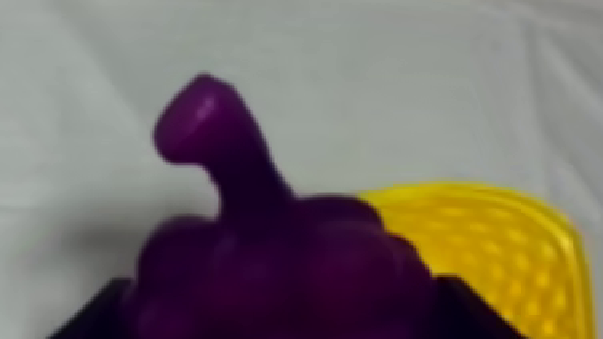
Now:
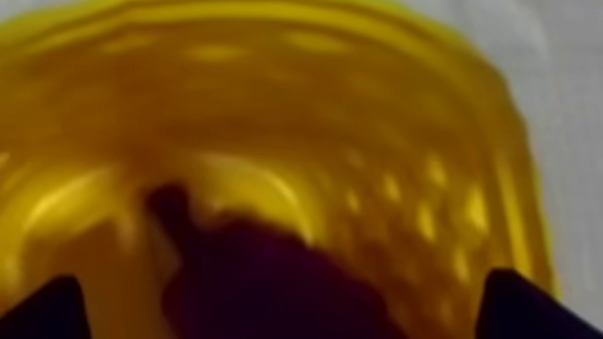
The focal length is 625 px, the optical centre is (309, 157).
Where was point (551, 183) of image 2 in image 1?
[593, 302]
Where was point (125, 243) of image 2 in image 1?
hidden
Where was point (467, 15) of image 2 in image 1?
[557, 199]
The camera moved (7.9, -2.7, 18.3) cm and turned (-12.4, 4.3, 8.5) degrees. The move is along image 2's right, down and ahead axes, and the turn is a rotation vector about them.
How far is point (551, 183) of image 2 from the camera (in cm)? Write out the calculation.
Match in image 1: (593, 302)
Lens distortion: too large to triangulate
Depth by eye ~ 26.5 cm
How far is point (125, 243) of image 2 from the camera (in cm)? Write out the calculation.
Match in image 1: hidden, so can't triangulate
Depth by eye ~ 21.9 cm
